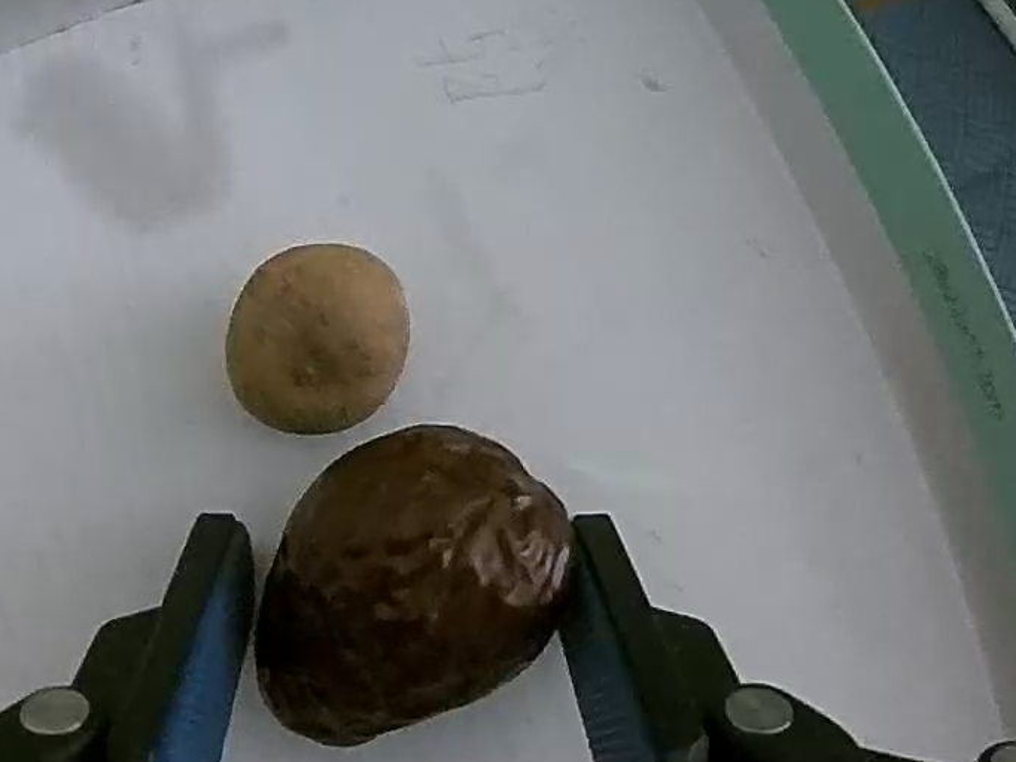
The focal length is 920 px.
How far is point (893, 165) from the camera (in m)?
0.12
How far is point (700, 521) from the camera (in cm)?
12.9
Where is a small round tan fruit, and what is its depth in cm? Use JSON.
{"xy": [322, 314], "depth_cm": 11.6}
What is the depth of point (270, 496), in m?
0.13
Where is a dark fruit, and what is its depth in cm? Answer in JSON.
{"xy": [413, 584], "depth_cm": 9.8}
